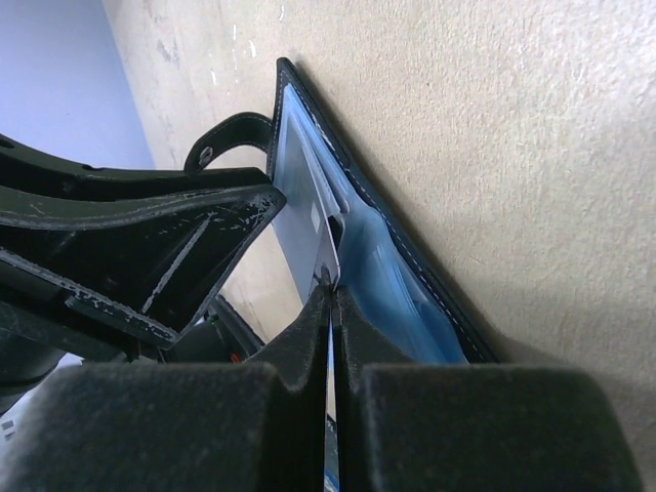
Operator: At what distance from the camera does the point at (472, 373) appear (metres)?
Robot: 0.034 m or so.
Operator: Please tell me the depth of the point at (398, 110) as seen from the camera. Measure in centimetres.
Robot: Around 11.8 cm.
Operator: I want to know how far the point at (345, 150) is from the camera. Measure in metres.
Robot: It's about 0.138 m away.
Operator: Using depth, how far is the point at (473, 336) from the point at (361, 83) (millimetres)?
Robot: Roughly 85 mm.
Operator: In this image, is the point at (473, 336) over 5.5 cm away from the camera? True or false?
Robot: true
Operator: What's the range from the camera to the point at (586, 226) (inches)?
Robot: The depth is 3.2 in.
